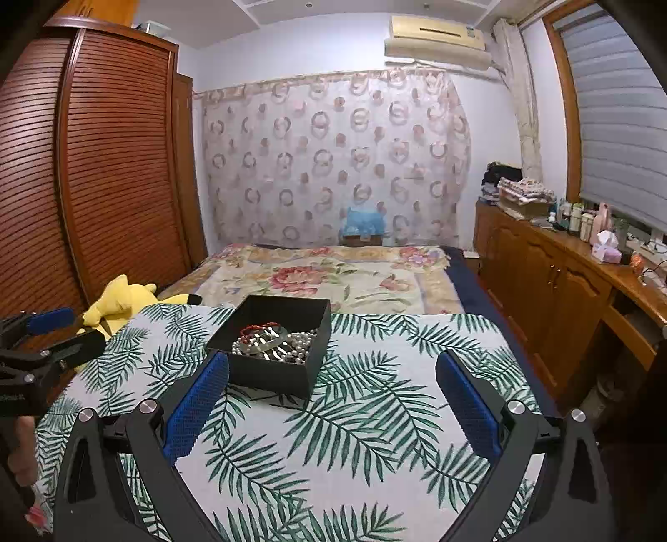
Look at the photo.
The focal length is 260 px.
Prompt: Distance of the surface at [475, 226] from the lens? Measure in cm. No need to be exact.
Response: I'd estimate 196 centimetres.

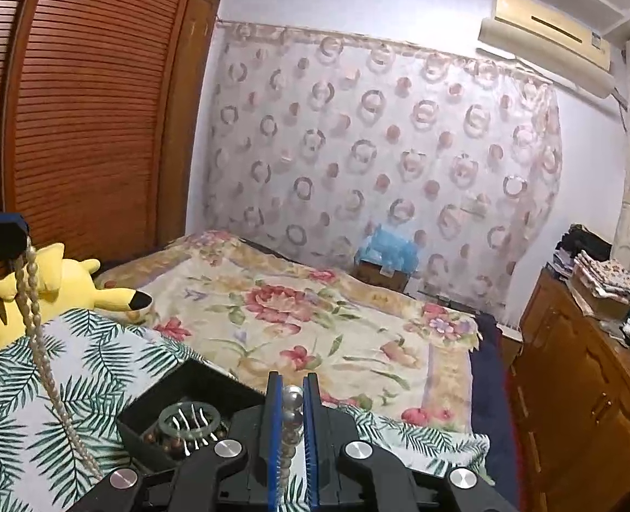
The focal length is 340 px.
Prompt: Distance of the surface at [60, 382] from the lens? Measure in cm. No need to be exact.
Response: I'd estimate 33 centimetres.

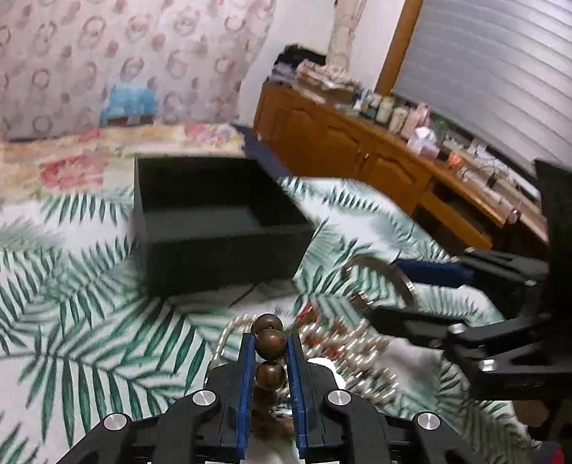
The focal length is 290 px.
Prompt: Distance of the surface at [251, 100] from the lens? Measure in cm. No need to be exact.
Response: I'd estimate 213 centimetres.

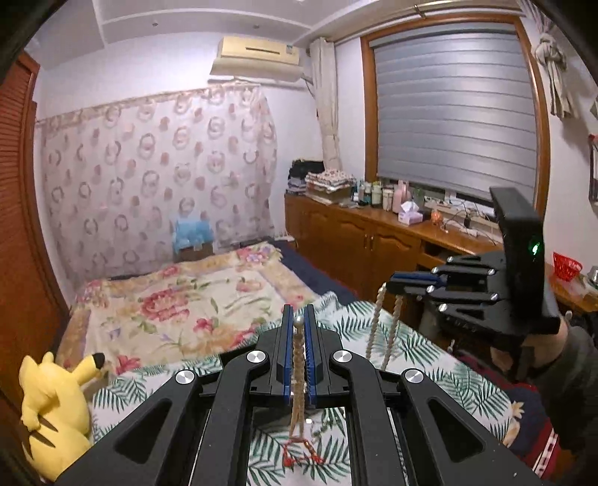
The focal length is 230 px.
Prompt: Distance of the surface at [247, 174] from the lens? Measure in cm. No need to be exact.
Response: I'd estimate 204 centimetres.

